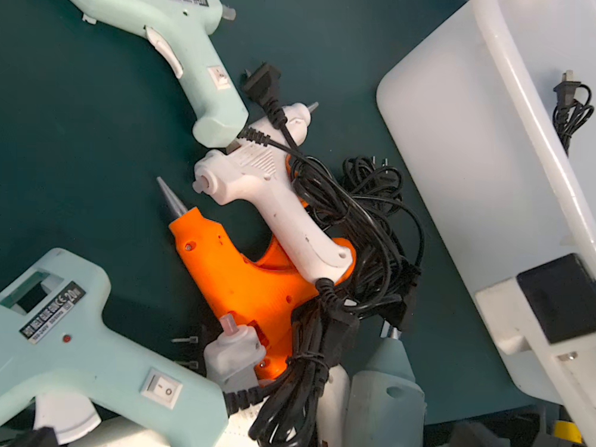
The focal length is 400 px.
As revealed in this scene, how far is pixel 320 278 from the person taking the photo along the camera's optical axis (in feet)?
0.75

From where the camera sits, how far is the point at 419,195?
384mm

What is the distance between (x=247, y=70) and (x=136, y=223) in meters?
0.13

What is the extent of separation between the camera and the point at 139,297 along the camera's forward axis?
0.21 meters

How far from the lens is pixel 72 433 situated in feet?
0.50

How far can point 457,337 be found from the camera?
1.254 ft

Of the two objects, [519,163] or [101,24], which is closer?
[101,24]

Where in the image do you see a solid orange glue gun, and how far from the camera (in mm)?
[238,276], 221 mm

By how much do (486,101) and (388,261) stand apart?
0.13m

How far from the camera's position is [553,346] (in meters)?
0.18

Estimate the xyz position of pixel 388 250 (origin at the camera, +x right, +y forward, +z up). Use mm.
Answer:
(56, 265, -16)

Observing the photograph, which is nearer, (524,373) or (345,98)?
(345,98)

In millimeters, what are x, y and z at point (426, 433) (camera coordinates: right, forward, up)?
(72, 244, -112)

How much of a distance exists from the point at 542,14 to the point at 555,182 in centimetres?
28.8

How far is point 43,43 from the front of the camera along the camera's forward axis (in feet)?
0.65

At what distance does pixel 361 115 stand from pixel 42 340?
0.930ft

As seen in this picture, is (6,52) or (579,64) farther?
(579,64)

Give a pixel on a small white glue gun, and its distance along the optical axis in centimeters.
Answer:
(276, 195), 23.5 centimeters

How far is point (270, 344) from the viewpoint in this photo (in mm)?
224
